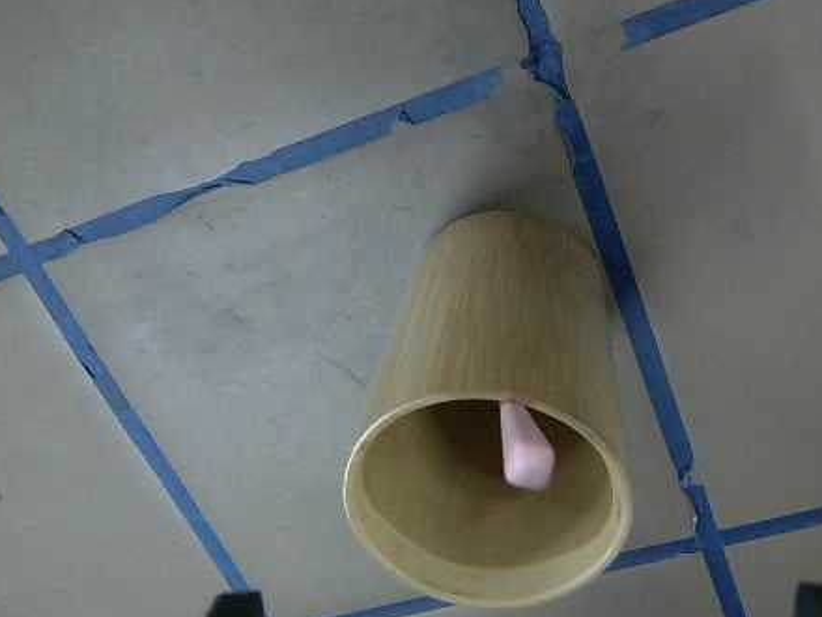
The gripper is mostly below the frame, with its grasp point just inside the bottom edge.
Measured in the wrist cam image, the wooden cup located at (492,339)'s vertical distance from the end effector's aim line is 36 millimetres up.
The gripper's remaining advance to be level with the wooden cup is 99 millimetres.
